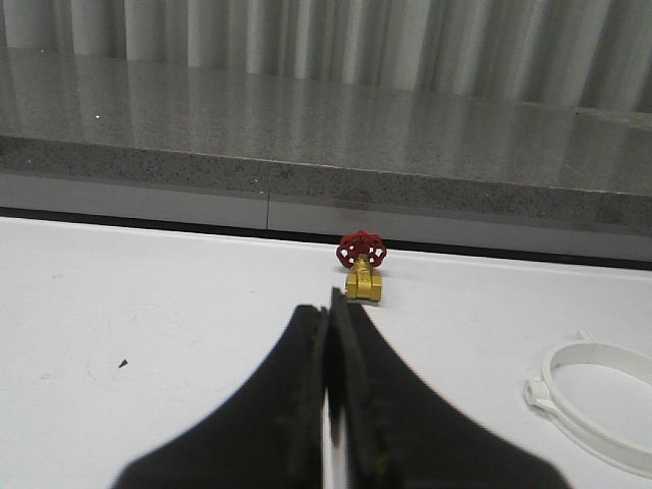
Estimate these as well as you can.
Prompt: I'd like to know which is nearer the camera: the spot at pixel 264,283 or the spot at pixel 64,411.
Response: the spot at pixel 64,411

Prompt: Looking at this photo, is the spot at pixel 589,443 or the spot at pixel 4,215 farther from where the picture was taken?
Response: the spot at pixel 4,215

Prompt: Checking: how far is the spot at pixel 448,277 from my camera right now?
Response: 54.6 cm

